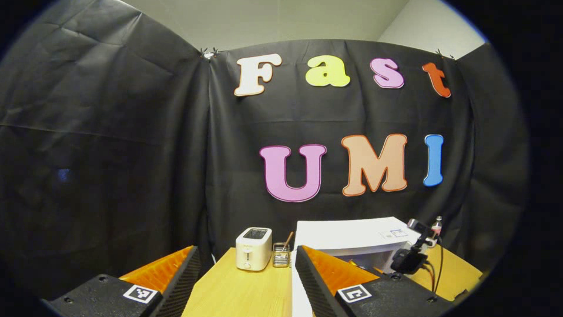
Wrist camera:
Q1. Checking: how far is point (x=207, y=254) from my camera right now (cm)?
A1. 81.8cm

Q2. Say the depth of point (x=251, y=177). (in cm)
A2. 90.0cm

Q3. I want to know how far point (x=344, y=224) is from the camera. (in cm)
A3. 61.7cm

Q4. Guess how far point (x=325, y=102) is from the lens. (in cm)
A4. 87.3cm

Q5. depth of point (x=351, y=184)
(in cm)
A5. 81.9cm

